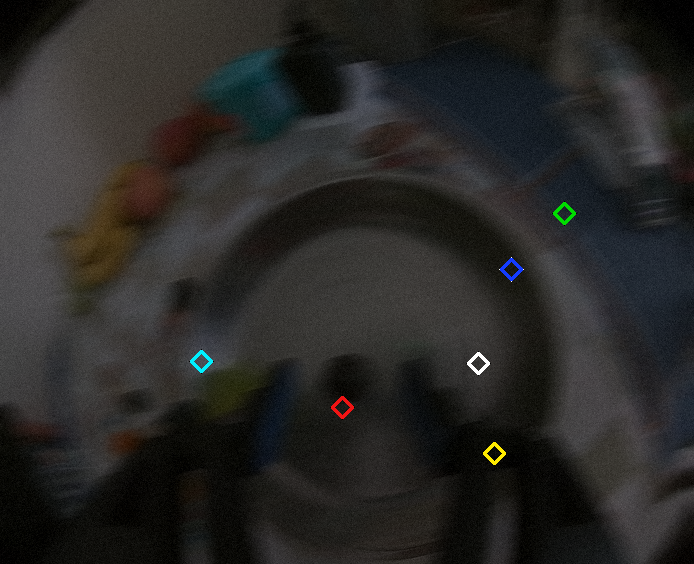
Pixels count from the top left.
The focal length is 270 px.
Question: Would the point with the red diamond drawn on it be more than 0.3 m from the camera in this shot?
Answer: no

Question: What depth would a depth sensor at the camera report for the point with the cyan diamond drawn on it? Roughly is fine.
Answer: approx. 0.17 m

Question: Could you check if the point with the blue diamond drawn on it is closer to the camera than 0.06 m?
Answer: no

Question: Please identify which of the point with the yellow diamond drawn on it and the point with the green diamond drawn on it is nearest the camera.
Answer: the point with the yellow diamond drawn on it

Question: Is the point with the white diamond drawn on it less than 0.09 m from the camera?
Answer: no

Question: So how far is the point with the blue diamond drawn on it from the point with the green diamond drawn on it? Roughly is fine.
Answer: approx. 0.08 m

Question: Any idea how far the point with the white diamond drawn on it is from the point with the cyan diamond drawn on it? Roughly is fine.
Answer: approx. 0.18 m

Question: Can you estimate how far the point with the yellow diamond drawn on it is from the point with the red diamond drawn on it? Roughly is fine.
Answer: approx. 0.11 m

